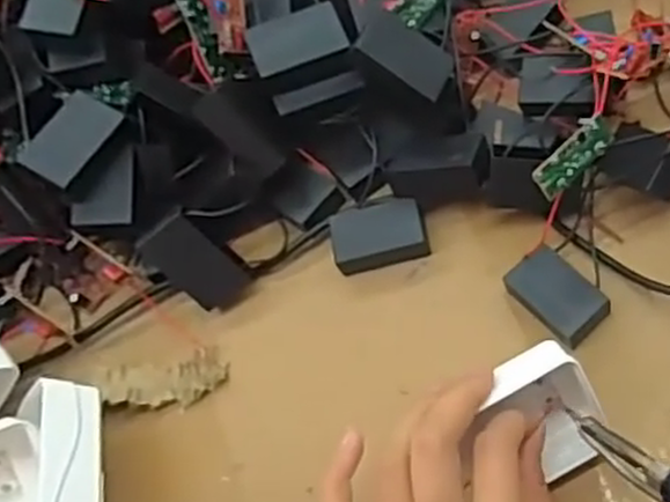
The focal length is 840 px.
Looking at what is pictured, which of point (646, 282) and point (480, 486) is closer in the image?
point (480, 486)

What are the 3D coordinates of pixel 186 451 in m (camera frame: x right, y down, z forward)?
(-0.068, 0.100, 0.445)

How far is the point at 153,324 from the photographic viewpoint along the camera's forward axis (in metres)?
0.478

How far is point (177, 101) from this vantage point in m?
0.462

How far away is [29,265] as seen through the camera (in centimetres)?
50.9

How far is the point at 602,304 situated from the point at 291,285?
16.7cm

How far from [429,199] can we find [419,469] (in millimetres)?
180

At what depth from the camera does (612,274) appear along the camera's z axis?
0.408 m

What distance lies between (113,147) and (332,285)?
0.128 metres

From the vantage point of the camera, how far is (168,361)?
467 mm

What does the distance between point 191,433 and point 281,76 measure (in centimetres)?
18.5

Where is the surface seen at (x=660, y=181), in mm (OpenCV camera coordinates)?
(158, -35, 389)

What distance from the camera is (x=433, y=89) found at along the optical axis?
17.17 inches

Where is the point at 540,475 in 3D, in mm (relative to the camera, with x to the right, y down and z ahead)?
(90, 99, 355)

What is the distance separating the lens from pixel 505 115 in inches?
17.88

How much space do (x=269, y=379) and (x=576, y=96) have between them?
21.3cm

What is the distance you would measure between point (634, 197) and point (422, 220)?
0.113m

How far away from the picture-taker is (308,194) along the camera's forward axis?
0.482m

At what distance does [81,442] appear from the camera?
41.8 centimetres
